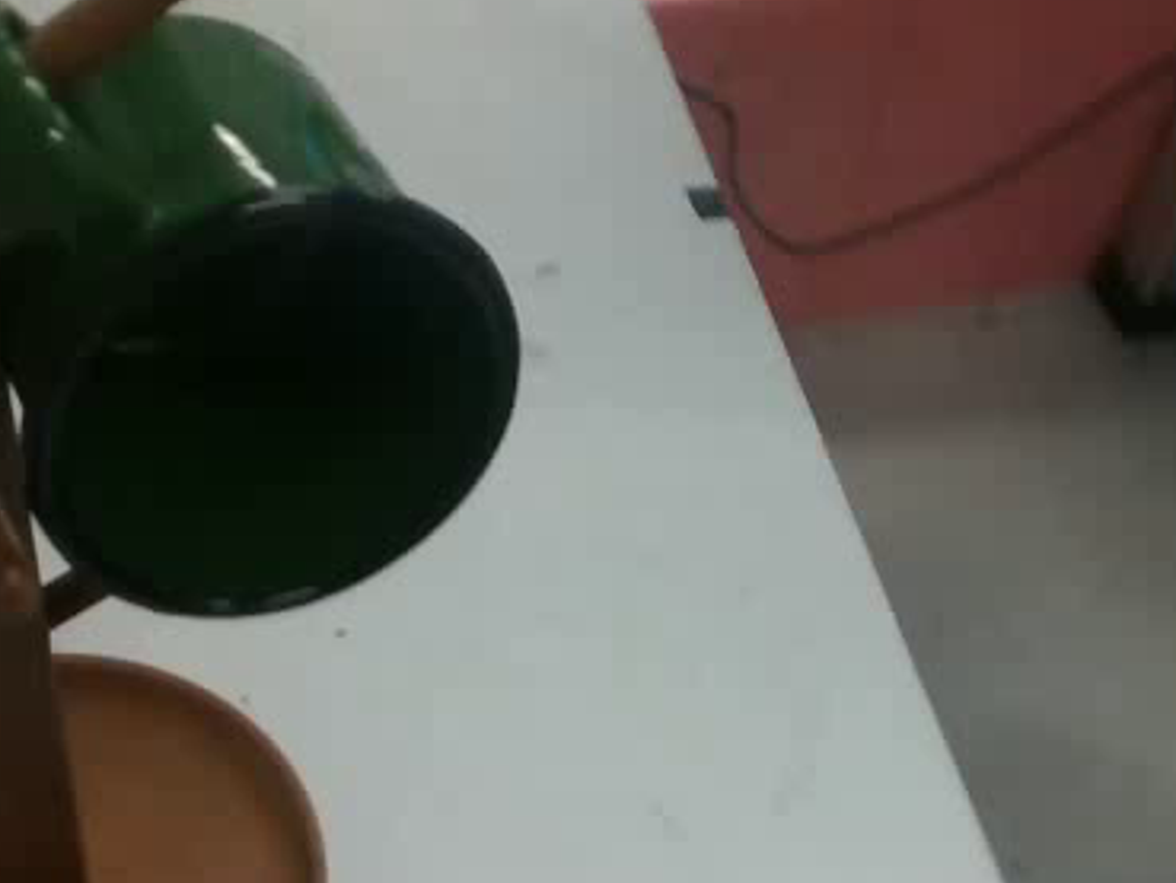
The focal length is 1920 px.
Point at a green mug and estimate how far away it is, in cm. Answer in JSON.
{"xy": [259, 352], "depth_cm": 39.5}
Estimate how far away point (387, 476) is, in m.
0.378
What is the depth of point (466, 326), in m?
0.348
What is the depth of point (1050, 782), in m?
1.378
